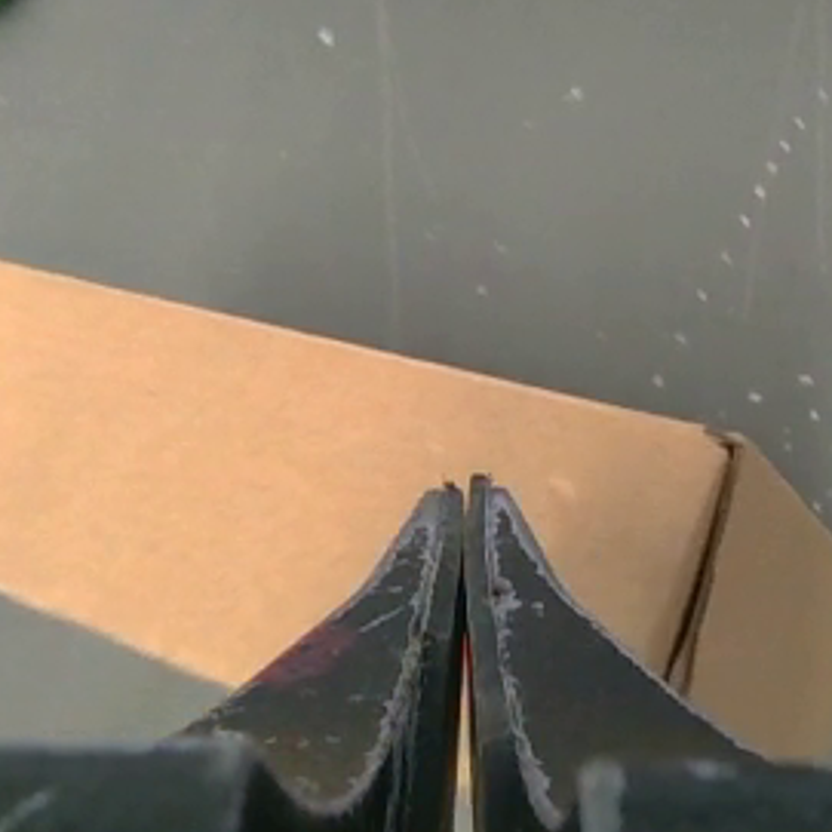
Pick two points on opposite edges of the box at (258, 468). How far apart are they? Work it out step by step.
True size: about 5.8 cm
Endpoints: (209, 676), (290, 333)
Size in the image = sqrt((290 - 209)^2 + (676 - 333)^2) = 352 px
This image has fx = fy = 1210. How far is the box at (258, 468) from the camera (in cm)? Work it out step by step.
Depth = focal length * true size / size in the image = 1210 * 5.8 / 352 = 19.9 cm
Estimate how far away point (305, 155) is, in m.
0.460
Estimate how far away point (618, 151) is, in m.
0.409
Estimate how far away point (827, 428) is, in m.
0.354
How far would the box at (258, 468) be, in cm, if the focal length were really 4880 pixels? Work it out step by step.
Depth = focal length * true size / size in the image = 4880 * 5.8 / 352 = 80.4 cm
